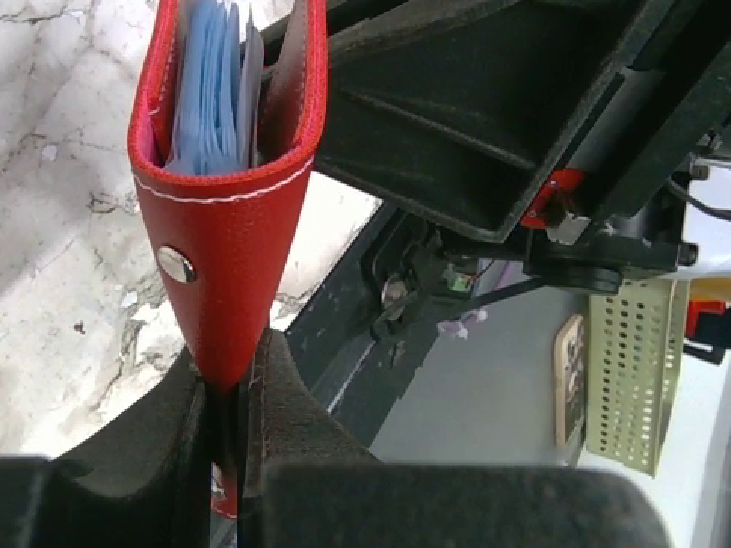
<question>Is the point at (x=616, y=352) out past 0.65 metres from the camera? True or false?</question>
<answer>true</answer>
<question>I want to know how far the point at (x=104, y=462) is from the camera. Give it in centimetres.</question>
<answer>7.1</answer>
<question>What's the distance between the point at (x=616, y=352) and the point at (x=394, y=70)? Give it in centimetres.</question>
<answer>74.8</answer>
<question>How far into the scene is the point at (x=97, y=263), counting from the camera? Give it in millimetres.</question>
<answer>239</answer>
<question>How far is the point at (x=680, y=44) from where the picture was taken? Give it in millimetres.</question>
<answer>137</answer>
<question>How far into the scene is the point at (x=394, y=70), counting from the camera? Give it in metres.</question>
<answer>0.154</answer>
